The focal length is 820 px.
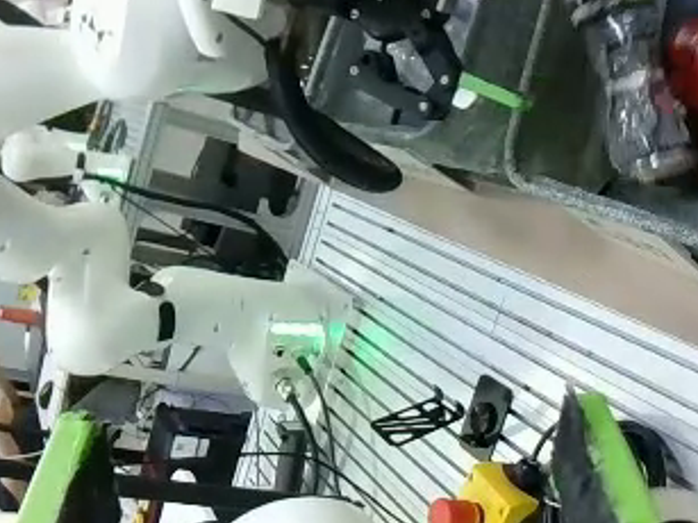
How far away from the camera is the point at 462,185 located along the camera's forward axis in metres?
0.73

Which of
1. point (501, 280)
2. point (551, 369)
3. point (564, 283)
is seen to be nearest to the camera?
point (564, 283)

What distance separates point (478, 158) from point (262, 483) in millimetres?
757

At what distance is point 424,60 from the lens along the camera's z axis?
0.44 m

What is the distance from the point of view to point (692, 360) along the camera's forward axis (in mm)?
637

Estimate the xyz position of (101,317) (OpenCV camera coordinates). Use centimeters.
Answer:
(-32.2, 7.5, 104.1)

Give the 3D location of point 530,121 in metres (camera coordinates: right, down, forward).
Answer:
(0.126, -0.095, 0.555)

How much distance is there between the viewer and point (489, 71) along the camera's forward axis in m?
0.59

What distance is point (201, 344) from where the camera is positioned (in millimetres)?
1148

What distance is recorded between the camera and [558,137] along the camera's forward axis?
569 millimetres

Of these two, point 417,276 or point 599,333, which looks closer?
point 599,333

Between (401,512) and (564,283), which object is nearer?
(564,283)

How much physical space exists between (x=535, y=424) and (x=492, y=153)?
307 mm

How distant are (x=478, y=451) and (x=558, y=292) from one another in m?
0.19

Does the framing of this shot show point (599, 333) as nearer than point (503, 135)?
No

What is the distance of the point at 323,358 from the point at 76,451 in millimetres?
1040

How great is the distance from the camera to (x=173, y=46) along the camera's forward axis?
1.501 ft

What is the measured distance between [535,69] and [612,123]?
0.252 feet

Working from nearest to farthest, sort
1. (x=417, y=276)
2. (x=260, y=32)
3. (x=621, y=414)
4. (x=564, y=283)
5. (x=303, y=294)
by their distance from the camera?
(x=260, y=32), (x=564, y=283), (x=621, y=414), (x=417, y=276), (x=303, y=294)

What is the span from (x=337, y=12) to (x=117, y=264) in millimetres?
675

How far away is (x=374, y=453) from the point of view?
1028 mm

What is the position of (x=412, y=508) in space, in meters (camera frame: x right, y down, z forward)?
(0.076, 0.290, 0.939)

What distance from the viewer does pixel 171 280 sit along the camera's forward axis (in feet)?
3.71
